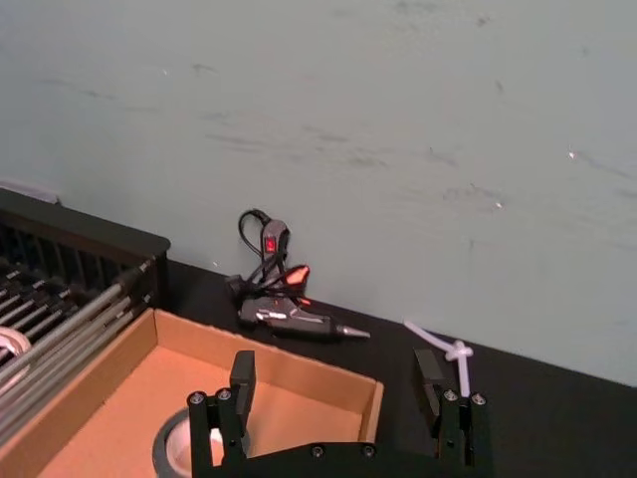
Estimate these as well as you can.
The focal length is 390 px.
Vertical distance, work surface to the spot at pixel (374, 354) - 0 centimeters
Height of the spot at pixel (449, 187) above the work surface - 16 centimeters
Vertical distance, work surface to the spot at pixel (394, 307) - 2 centimeters
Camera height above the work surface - 28 centimeters
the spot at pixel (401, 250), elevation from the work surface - 9 centimeters
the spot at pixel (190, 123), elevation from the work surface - 16 centimeters
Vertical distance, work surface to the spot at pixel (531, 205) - 16 centimeters
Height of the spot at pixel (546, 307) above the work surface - 6 centimeters
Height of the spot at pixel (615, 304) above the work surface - 8 centimeters
